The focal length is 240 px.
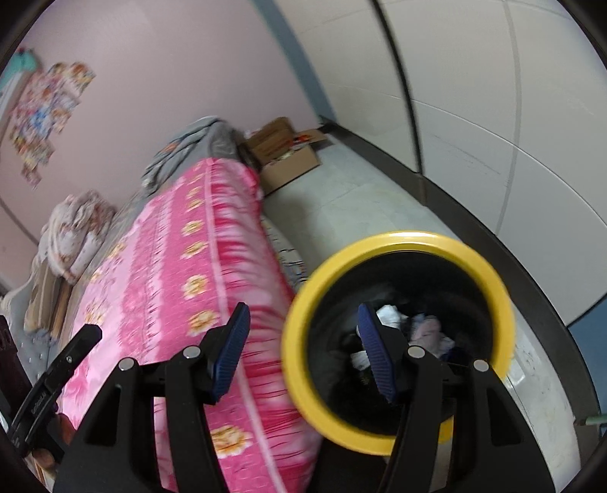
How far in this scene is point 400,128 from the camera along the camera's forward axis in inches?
28.81

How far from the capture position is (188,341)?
28.5 centimetres

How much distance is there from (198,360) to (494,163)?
63.8 centimetres

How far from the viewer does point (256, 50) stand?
114.1cm

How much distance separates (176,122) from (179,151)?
1.505ft

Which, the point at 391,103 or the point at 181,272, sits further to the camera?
the point at 391,103

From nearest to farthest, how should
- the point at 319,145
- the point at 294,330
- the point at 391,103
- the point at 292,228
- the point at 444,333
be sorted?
the point at 294,330, the point at 444,333, the point at 391,103, the point at 292,228, the point at 319,145

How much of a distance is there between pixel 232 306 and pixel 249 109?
1.557 meters

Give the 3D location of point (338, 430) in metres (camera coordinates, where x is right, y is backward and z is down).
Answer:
(0.036, -0.184, 0.189)

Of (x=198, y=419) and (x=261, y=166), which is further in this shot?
(x=261, y=166)

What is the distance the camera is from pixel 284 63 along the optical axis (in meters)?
1.254

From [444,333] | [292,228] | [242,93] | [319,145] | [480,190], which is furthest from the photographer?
[319,145]

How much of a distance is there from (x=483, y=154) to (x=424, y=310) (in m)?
0.413

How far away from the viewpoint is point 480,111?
0.339 metres

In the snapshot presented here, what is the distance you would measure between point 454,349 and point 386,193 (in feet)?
2.960

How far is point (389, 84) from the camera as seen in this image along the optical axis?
1.952 ft

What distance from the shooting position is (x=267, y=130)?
131.9cm

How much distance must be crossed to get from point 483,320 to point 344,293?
20.2cm

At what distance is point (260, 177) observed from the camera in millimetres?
1445

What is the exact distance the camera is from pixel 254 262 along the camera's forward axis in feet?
1.425

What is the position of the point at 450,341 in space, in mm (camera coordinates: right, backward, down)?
(260, -332, 170)

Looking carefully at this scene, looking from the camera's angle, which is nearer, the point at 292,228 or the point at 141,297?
the point at 141,297

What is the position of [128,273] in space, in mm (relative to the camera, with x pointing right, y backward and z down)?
(-490, -518, 75)
